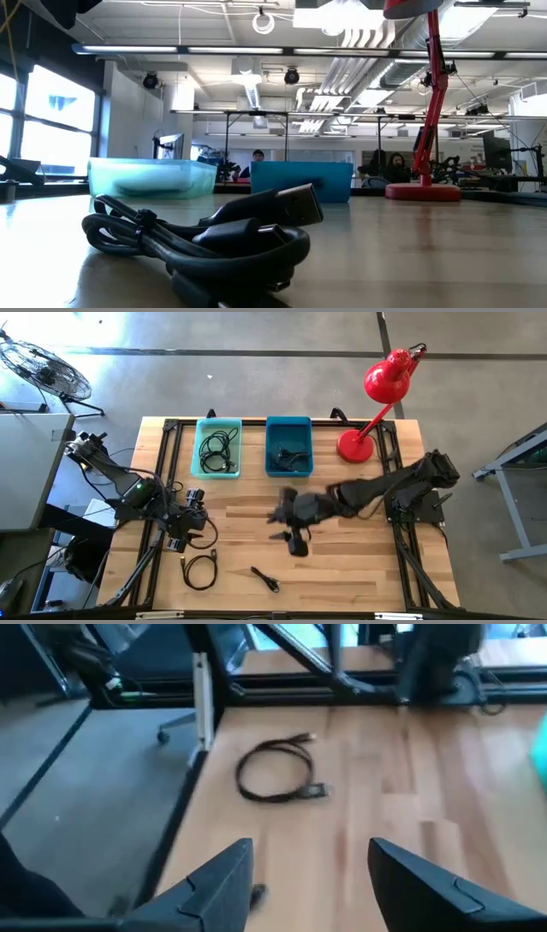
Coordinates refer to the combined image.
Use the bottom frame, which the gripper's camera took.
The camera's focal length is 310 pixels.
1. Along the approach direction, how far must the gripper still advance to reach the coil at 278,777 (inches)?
Around 13.6 inches forward.
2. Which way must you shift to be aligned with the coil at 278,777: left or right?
It's left for the coil at 278,777.
